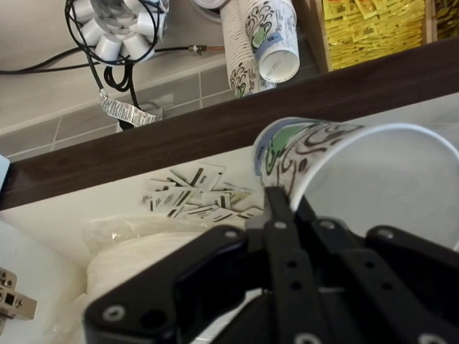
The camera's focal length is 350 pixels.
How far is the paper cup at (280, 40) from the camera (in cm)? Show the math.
Physical size ≈ 6.9 cm
Endpoints: (251, 43), (297, 39)
Size in the image = √((297 − 251)² + (43 − 39)²) = 46 px
Depth = focal length × physical size ÷ size in the image = 350 × 6.9 ÷ 46 = 52.5 cm
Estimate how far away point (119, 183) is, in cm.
29.7
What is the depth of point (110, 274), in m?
0.345
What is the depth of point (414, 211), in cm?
18.9
